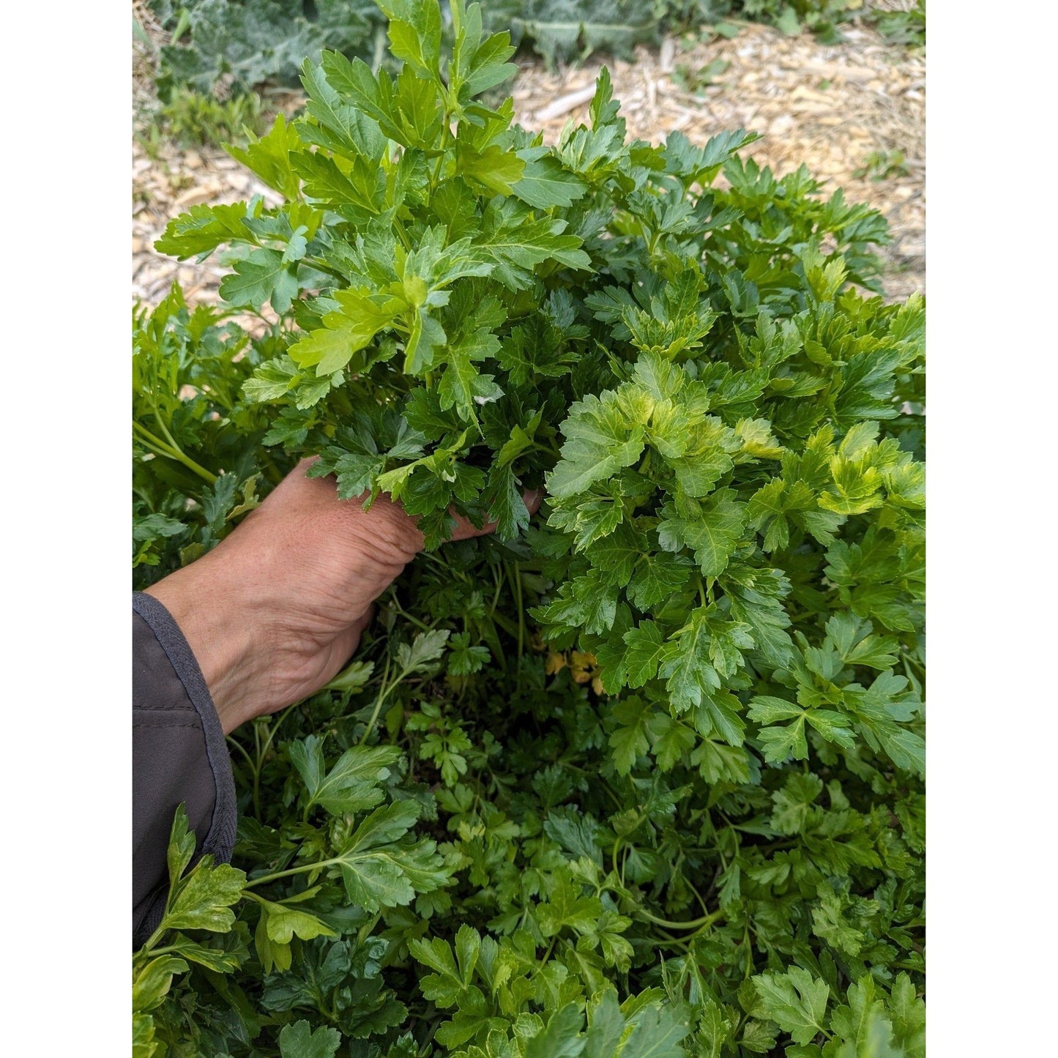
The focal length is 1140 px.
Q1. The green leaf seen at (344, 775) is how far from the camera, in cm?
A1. Approximately 48.9 centimeters.

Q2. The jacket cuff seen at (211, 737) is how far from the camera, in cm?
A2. Approximately 45.6 centimeters.

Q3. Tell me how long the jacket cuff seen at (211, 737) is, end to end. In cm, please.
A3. Best guess, 10.9 centimeters.

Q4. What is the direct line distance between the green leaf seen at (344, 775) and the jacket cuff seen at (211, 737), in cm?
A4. About 6.2 centimeters apart.

